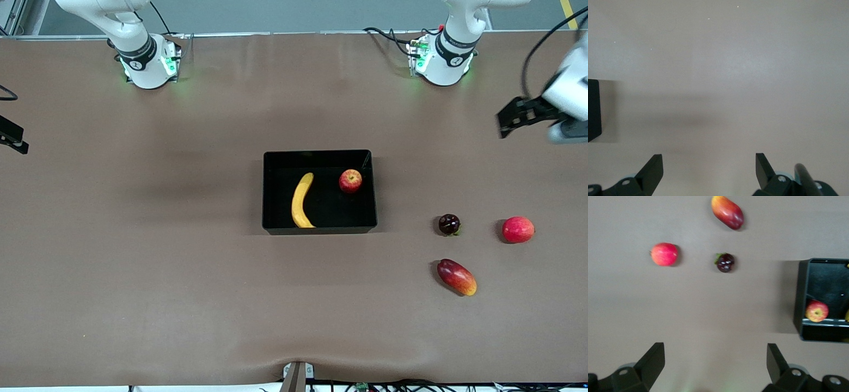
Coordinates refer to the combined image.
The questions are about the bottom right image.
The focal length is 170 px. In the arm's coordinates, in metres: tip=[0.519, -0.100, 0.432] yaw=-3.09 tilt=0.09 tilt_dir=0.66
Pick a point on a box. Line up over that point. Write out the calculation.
Box: at (799, 293)
Spot straight below the gripper: (733, 286)
Gap right in the image: about 0.207 m
Gap up in the image: about -0.016 m
Image right, in the arm's axes = (cos(yaw), sin(yaw)) = (cos(-3.09), sin(-3.09)) = (-0.999, -0.052)
Image up, in the arm's axes = (-sin(yaw), cos(yaw)) = (0.052, -0.999)
Move = gap right * image right + gap up * image up = 0.207 * (-0.999, -0.052) + (-0.016) * (0.052, -0.999) = (-0.208, 0.005) m
Goal = tip + move = (0.519, -0.100) + (-0.208, 0.005) = (0.311, -0.095) m
Length of the move = sqrt((-0.208)^2 + 0.005^2) = 0.208 m
Lined up to begin with (within 0.02 m)? 0.208 >= 0.02, so no
